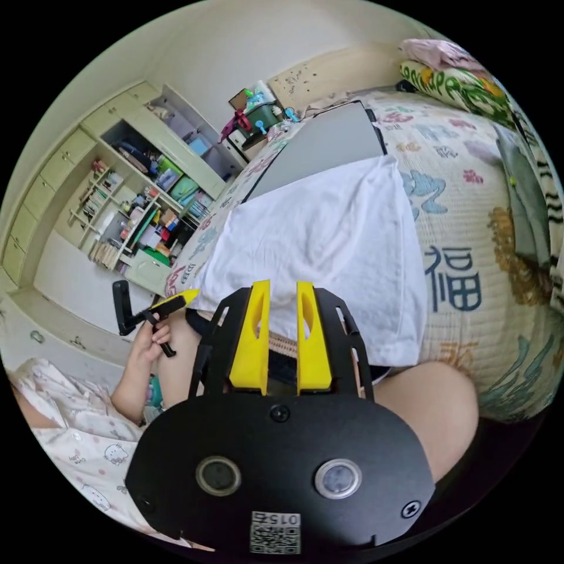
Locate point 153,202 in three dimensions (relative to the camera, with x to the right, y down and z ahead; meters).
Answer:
(-2.543, -1.726, 2.544)

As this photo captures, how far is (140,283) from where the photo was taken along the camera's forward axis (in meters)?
2.657

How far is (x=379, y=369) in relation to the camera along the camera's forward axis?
0.716ft

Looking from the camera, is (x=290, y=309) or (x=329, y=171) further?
(x=329, y=171)

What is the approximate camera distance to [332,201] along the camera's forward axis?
0.395 meters

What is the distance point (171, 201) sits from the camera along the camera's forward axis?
2841mm

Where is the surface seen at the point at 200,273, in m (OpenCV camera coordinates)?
(-0.332, -0.059, 0.661)

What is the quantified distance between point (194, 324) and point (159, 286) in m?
3.222

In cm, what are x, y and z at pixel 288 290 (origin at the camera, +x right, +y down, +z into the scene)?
(2.4, 0.7, 35.7)

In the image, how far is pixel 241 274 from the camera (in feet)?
1.557

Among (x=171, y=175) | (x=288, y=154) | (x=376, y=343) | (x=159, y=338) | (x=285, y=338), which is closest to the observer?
(x=376, y=343)

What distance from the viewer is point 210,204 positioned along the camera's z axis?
354.4cm

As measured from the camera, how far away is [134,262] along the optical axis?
254.2 centimetres

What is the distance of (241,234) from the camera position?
590 millimetres

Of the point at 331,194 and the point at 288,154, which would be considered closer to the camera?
the point at 331,194

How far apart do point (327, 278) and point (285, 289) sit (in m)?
0.095

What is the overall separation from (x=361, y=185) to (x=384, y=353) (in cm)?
40.0

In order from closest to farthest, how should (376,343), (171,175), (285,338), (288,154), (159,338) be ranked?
(376,343) < (285,338) < (159,338) < (288,154) < (171,175)

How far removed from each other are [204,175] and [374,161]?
4.109 metres

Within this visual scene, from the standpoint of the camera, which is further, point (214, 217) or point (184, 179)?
point (184, 179)

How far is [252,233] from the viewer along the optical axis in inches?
21.57

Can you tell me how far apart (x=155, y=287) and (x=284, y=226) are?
3.579 m

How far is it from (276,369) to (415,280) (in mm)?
323
